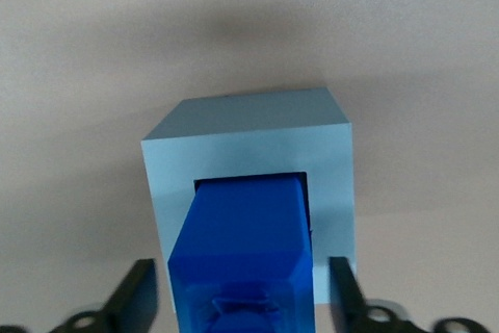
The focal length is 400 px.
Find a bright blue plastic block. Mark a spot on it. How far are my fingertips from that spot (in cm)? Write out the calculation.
Where the fingertips would meet: pixel (245, 263), depth ≈ 15.5 cm
Bright blue plastic block: pixel (241, 255), depth ≈ 12.8 cm
Ahead = object depth - fingertip depth = 12.8 - 15.5 = -2.7 cm
Right of the fingertips ≈ 0.0 cm
Down from the fingertips ≈ -1.2 cm
Distance = sqrt(ahead^2 + right^2 + down^2) = sqrt((-2.7)^2 + 0.0^2 + (-1.2)^2) = 3.0 cm
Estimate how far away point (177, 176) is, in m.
0.177
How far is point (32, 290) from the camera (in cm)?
28.6
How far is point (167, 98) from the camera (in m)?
0.248
